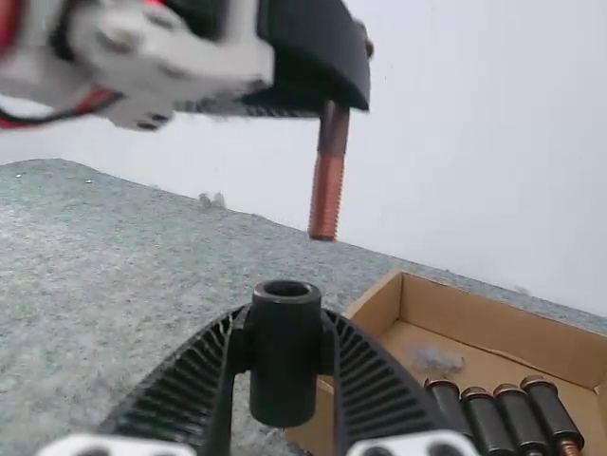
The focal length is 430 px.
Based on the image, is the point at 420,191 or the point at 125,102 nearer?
the point at 125,102

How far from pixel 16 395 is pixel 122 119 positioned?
19.4 centimetres

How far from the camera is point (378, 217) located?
0.464 meters

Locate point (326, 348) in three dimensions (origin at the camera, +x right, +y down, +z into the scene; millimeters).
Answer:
(4, 31, 112)

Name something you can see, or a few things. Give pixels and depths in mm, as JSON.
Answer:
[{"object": "black sleeve", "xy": [282, 365], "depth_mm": 109}]

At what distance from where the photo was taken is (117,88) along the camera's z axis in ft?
0.243

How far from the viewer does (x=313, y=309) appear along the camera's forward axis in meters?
0.111

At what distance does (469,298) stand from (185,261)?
9.46 inches

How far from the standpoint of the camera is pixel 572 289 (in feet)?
1.314

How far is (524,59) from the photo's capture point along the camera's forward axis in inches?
14.63

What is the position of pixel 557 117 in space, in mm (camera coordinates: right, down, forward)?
(211, -96, 372)

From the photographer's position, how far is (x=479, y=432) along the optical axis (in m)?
0.211

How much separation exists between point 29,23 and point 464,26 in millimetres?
398

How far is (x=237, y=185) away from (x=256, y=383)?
1.438ft

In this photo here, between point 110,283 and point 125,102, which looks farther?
point 110,283

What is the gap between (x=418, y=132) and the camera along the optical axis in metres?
0.424

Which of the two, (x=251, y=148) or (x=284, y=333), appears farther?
(x=251, y=148)

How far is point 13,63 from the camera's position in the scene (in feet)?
0.207
